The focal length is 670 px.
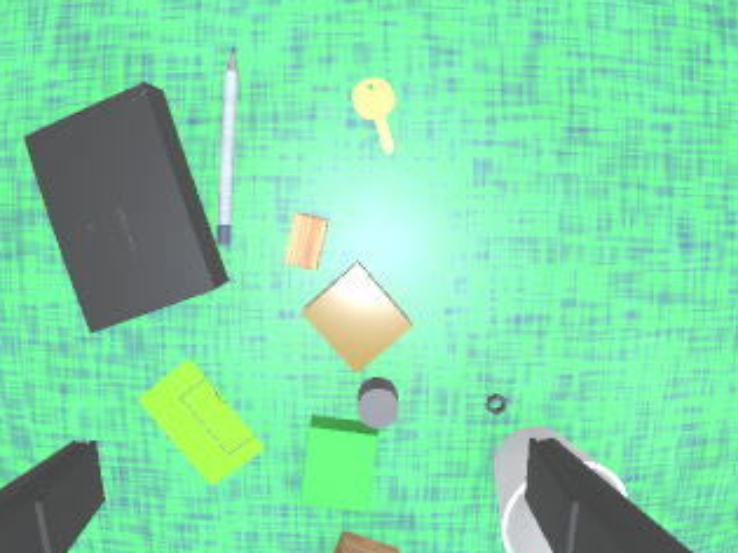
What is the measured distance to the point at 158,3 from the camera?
1.417 ft

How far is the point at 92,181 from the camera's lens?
40.6 cm

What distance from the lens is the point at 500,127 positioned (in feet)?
1.46

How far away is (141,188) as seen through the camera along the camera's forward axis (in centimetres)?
40.7

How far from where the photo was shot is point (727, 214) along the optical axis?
17.87 inches

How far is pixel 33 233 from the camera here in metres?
0.45
